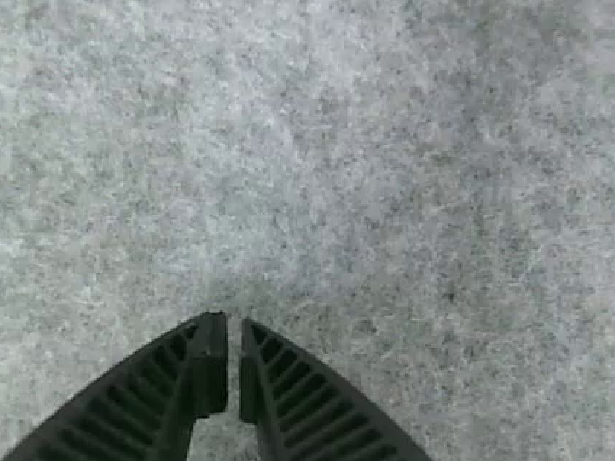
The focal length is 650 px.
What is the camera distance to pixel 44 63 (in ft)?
0.456

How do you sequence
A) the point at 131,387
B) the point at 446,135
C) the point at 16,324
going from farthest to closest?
the point at 446,135 > the point at 16,324 > the point at 131,387

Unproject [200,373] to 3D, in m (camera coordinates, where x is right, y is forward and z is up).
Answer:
(-0.019, 0.116, -0.025)

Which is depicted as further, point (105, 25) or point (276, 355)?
point (105, 25)

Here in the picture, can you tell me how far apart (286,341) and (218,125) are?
5.2cm

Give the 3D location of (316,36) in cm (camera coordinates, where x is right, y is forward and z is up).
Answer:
(0.2, 15.0, 4.4)

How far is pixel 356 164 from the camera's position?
149mm

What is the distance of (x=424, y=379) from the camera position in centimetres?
14.6

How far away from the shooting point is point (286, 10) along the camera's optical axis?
0.490 feet

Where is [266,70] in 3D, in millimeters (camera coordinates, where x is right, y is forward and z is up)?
(-9, 147, 36)

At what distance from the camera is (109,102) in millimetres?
140

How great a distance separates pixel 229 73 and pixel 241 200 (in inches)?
1.14

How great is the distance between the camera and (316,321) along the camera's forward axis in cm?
14.3

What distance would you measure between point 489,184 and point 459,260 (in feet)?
0.063

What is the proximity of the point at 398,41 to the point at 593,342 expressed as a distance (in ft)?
0.271

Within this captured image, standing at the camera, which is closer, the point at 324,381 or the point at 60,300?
the point at 324,381

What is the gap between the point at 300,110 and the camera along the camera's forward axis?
14.8 centimetres

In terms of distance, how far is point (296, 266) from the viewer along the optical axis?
144 millimetres

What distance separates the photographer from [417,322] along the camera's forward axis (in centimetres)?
14.7

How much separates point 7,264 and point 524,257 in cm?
11.4

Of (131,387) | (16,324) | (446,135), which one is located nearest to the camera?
(131,387)

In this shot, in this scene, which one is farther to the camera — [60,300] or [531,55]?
[531,55]
